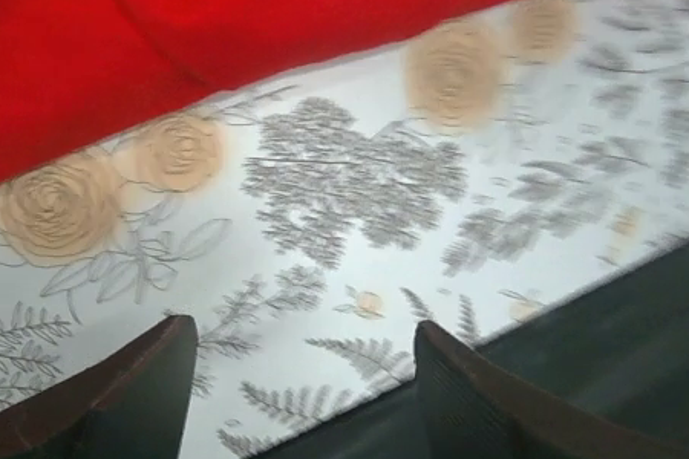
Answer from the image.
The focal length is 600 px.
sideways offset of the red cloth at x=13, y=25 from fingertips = Left: 74 millimeters
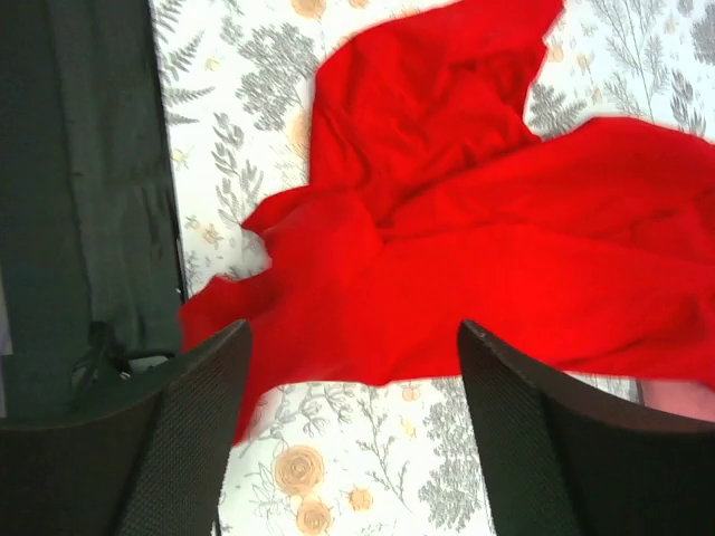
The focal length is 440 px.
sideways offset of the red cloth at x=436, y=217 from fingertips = Right: 60 millimeters
